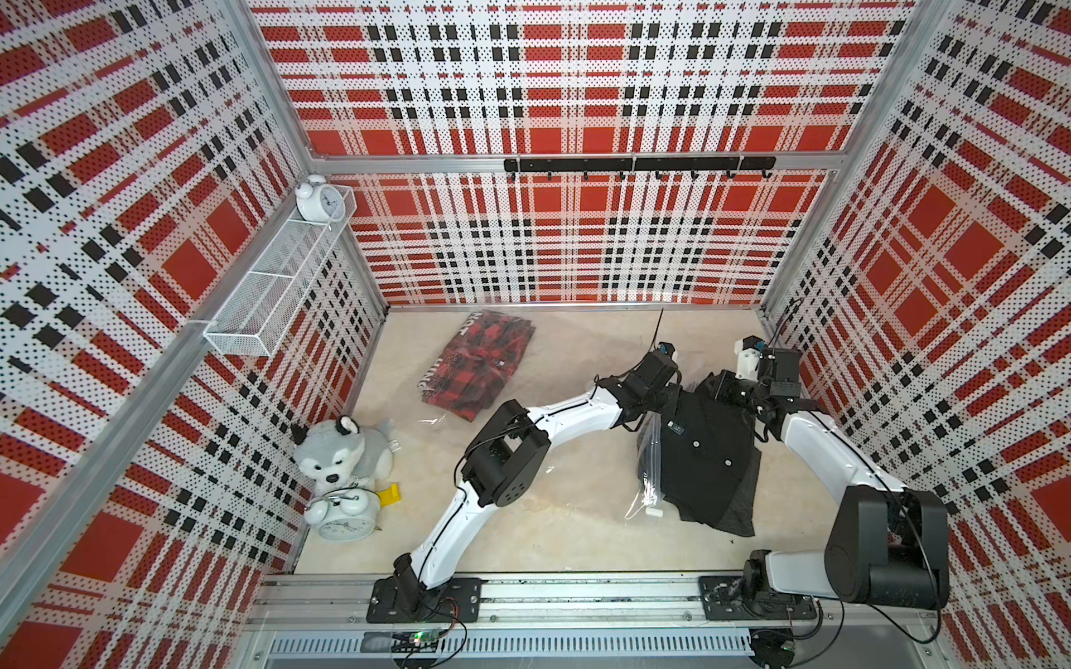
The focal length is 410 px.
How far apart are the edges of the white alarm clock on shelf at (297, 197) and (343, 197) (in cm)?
8.7
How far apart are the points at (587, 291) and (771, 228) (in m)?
0.531
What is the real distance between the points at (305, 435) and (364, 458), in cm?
11.9
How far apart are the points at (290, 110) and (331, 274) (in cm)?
35.8
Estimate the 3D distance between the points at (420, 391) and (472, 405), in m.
0.140
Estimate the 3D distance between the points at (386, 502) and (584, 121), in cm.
91.1
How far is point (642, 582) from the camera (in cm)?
77.8
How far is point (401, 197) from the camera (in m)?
0.993
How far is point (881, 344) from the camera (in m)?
0.852
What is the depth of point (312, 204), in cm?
81.3
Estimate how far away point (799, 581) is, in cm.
57.2
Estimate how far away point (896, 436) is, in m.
0.815
